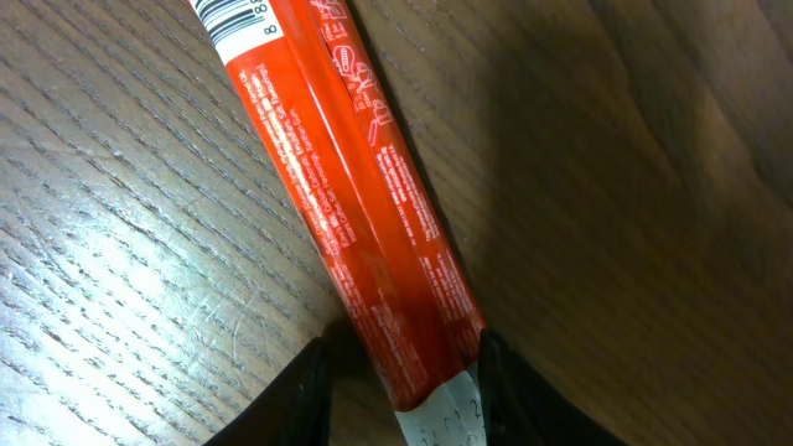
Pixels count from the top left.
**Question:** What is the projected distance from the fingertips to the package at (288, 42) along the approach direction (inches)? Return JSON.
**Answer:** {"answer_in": 0.6}

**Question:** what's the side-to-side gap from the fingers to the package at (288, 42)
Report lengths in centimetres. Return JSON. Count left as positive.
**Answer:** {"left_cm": 2.1}

